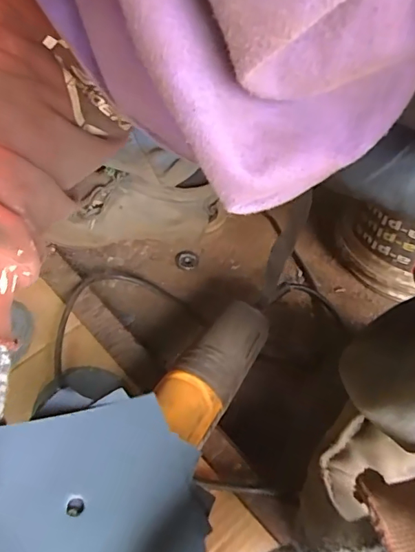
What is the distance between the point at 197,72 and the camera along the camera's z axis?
0.147 meters

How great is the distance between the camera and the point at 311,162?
0.551 ft

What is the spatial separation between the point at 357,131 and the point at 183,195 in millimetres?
391

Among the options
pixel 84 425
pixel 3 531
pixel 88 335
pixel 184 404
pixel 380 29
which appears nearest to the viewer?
pixel 380 29

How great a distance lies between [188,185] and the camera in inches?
21.27

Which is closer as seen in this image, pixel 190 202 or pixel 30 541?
pixel 30 541

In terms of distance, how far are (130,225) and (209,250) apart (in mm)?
116

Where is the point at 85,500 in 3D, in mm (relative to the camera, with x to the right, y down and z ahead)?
(-77, 141, 301)

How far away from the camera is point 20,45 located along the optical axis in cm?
29.1

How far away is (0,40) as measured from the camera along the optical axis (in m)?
0.284

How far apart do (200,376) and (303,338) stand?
0.605 ft

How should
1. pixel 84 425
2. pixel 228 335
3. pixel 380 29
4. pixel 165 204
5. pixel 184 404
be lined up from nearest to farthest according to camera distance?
1. pixel 380 29
2. pixel 84 425
3. pixel 184 404
4. pixel 228 335
5. pixel 165 204

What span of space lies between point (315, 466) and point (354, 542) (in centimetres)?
16.8

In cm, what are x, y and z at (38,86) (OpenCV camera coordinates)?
(-11.2, -12.5, 30.5)

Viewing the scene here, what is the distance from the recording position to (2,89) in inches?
11.44

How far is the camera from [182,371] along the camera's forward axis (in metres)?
0.399

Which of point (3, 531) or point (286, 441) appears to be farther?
point (286, 441)

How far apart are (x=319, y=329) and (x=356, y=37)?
1.464 feet

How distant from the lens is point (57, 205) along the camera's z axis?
338 millimetres

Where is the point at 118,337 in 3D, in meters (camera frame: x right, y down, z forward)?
(-0.093, 0.064, 0.492)

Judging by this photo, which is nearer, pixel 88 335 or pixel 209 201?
pixel 88 335

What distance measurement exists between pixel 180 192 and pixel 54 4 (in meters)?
0.321

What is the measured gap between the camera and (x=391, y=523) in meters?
0.228
